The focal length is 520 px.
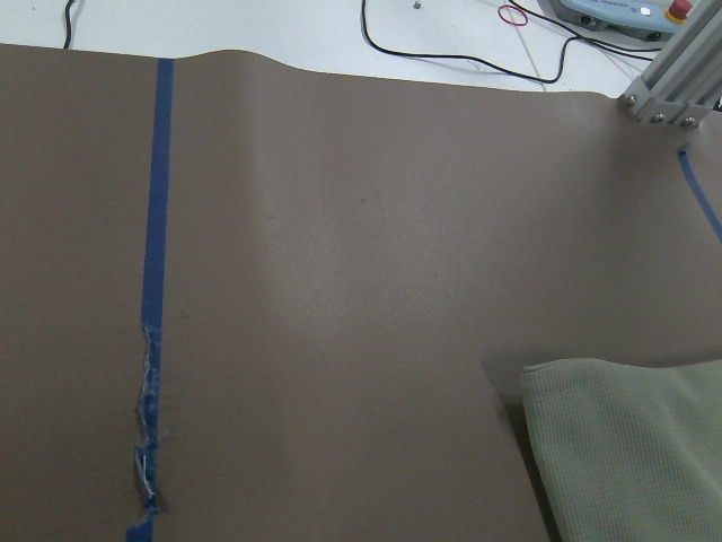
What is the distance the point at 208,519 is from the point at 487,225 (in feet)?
0.765

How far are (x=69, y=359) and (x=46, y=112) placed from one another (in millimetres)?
159

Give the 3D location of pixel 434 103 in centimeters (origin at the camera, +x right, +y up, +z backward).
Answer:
(5.5, 12.8, -39.3)

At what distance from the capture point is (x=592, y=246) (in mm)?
353

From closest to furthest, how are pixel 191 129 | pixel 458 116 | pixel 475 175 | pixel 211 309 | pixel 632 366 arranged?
pixel 211 309
pixel 632 366
pixel 191 129
pixel 475 175
pixel 458 116

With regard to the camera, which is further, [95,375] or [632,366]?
[632,366]

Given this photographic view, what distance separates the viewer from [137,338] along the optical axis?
0.252 meters

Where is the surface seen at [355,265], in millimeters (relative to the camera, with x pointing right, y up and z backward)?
(-3, 5, -302)

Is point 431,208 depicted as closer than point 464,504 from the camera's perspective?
No

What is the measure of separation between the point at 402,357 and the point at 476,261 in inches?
3.33

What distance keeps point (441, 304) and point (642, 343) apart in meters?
0.130

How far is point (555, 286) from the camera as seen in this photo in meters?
0.328

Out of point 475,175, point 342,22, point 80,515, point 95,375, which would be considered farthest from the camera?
point 342,22

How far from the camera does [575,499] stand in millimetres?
256

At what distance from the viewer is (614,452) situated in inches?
10.81

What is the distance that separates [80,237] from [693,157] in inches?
17.95

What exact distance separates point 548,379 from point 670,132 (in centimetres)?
28.3

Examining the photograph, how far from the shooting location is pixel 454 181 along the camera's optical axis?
1.165 ft

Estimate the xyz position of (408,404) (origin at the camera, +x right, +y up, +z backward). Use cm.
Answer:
(2.4, -6.6, -26.6)

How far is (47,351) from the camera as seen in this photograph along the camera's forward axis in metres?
0.239

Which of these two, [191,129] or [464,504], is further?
[191,129]

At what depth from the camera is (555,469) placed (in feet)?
0.858

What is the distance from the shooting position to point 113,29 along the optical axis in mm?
506
